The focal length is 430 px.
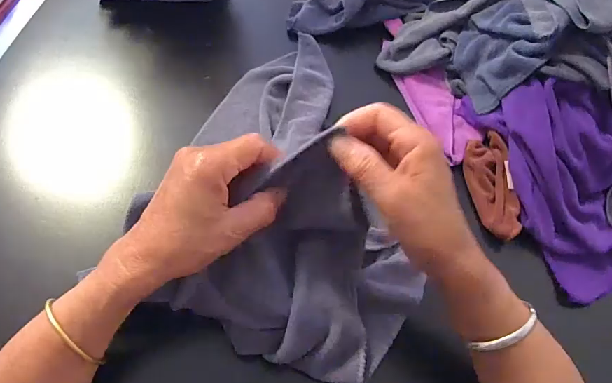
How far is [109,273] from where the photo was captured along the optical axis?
0.24 metres

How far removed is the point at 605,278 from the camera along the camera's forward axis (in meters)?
0.38

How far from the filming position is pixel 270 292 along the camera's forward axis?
0.30m

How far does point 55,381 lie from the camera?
0.23 meters

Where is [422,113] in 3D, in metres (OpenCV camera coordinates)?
(0.132, -0.086, 0.466)

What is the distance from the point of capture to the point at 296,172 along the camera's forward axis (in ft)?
0.99

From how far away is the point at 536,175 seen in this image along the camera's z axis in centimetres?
40.3

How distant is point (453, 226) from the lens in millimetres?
252

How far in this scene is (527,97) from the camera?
406 millimetres

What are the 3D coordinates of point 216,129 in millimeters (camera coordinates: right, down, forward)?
(-90, -63, 428)

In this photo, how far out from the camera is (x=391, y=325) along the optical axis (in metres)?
0.35
